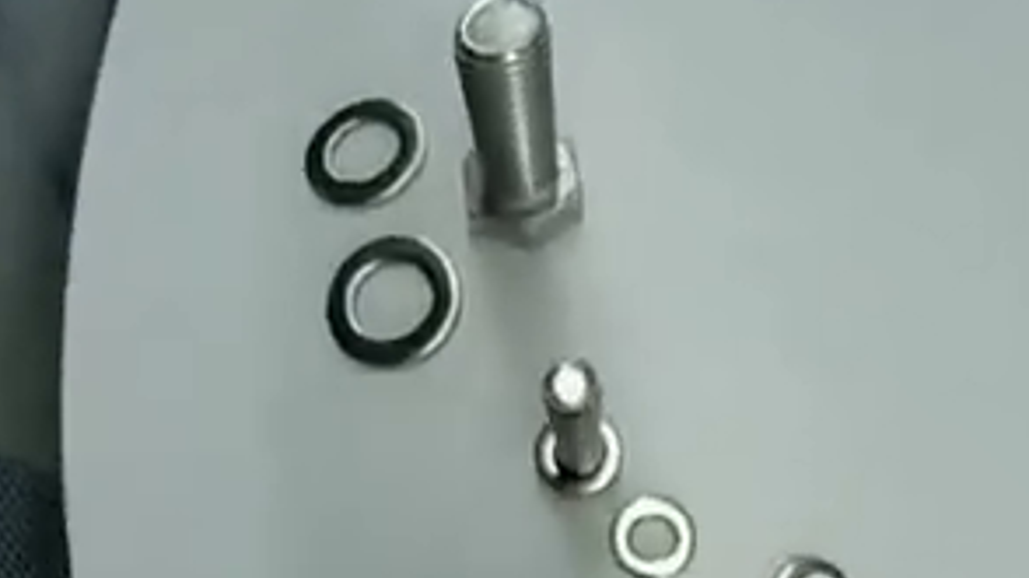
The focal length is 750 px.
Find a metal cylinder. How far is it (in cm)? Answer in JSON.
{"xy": [502, 43], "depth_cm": 13.3}
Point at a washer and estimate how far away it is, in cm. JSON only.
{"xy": [400, 250], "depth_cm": 19.1}
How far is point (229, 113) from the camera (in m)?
0.208
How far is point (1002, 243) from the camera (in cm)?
20.2
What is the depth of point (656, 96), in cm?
21.3
